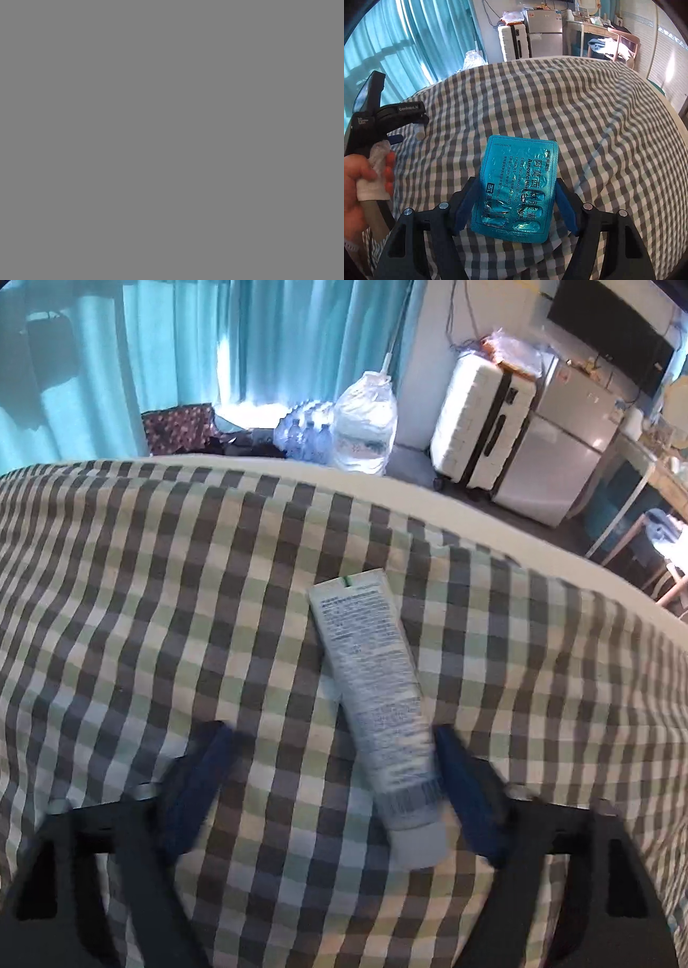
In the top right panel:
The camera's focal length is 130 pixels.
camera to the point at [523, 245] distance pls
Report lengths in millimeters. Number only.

101

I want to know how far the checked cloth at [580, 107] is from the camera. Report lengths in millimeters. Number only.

174

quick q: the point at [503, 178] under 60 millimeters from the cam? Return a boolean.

false

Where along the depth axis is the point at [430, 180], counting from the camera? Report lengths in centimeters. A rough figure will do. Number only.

15

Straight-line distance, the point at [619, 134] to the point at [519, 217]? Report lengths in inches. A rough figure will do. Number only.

6

